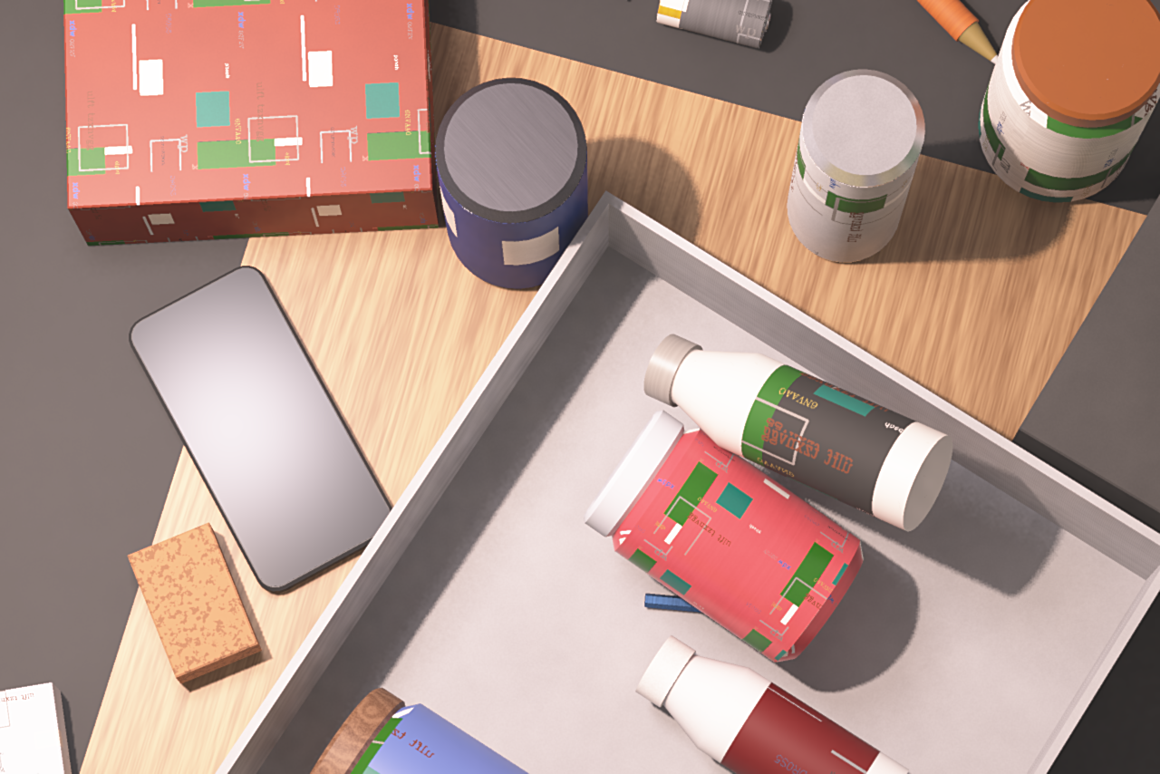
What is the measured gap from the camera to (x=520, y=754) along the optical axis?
1.577 m

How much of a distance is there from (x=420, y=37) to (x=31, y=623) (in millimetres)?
321

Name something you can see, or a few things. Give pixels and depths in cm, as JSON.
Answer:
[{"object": "box", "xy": [194, 603], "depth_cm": 157.5}]

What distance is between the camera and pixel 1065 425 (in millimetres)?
1547

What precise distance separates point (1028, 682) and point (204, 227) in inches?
16.95

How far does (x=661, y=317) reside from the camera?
1.622 metres

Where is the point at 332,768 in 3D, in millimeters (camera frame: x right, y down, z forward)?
(-106, 163, 1498)

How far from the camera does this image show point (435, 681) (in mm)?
1585

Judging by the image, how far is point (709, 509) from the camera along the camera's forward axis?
152.2 centimetres

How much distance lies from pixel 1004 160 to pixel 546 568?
282mm

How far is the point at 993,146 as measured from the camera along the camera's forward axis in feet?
5.285

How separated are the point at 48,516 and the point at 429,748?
0.228m

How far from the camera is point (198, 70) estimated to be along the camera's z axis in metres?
1.585

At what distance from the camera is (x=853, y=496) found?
59.25 inches

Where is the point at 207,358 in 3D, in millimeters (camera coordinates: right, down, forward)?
(-172, -13, 1614)
